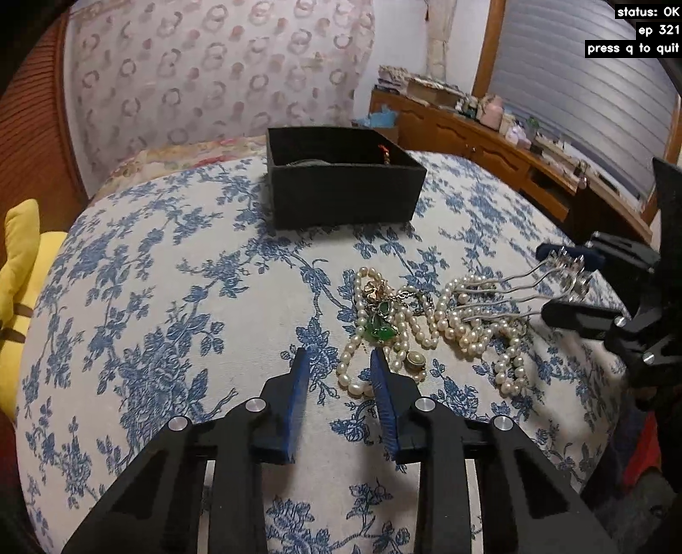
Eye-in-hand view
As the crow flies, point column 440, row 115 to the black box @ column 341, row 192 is 1675 millimetres.
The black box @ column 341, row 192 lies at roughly 195 millimetres from the camera.
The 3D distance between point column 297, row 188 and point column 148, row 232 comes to 149 millimetres.
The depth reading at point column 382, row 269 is 191 millimetres.
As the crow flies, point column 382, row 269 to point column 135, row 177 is 1149 millimetres.
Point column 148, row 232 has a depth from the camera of 193 millimetres.
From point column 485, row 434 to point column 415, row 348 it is 86 millimetres.
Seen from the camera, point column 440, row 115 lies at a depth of 1330 millimetres.
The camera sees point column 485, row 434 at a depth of 64 millimetres.
